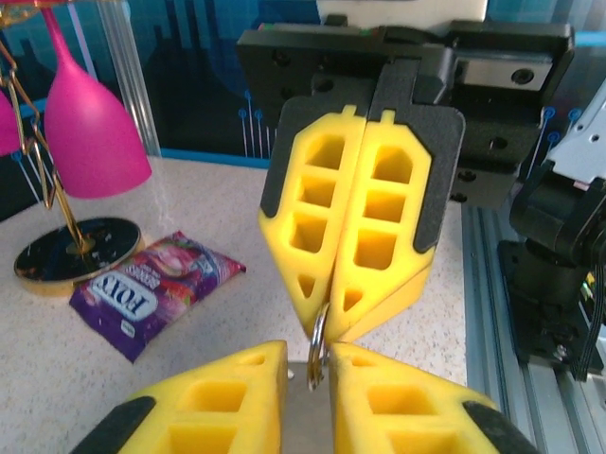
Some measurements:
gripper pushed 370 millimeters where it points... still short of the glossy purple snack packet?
no
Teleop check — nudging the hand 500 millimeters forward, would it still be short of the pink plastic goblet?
no
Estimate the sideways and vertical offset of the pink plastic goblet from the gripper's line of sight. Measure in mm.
Shift it 192 millimeters to the left and 0 millimeters up.
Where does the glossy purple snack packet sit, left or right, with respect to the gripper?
Left, that's it.
